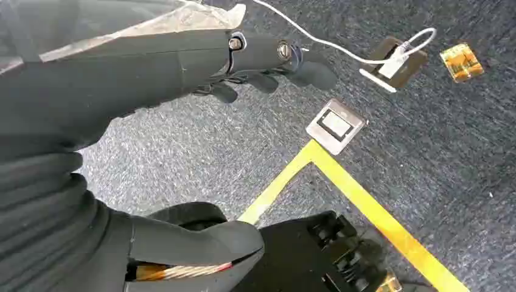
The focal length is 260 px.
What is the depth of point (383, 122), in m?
0.564
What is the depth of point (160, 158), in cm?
87.5
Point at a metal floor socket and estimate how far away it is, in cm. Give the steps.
Position in the image: (338, 123)
Opposite edges: (320, 144), (350, 108)
Apparent size = sqrt((350 - 320)**2 + (144 - 108)**2) = 47 px
Physical size ~ 10.6 cm
Distance = focal length * physical size / apparent size = 260 * 10.6 / 47 = 58.6 cm
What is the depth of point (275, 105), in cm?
70.5
